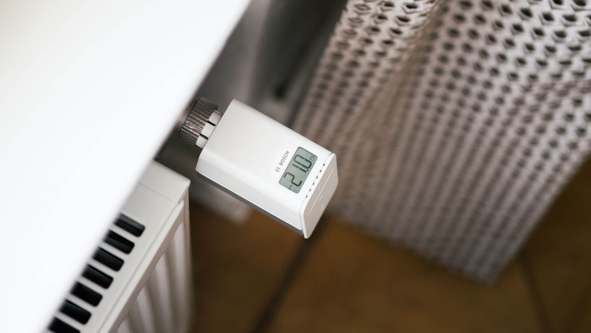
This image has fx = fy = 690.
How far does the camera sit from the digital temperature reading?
That's 395 mm.
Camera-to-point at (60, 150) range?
340 mm from the camera.
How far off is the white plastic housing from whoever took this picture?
The depth is 393 mm.
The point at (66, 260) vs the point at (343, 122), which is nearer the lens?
Going with the point at (66, 260).
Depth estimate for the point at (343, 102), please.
About 555 mm.
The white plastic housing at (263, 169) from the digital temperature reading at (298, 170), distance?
Around 20 mm.
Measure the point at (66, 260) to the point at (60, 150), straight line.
Roughly 54 mm in a straight line.
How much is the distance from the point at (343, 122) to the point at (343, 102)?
Just about 33 mm.
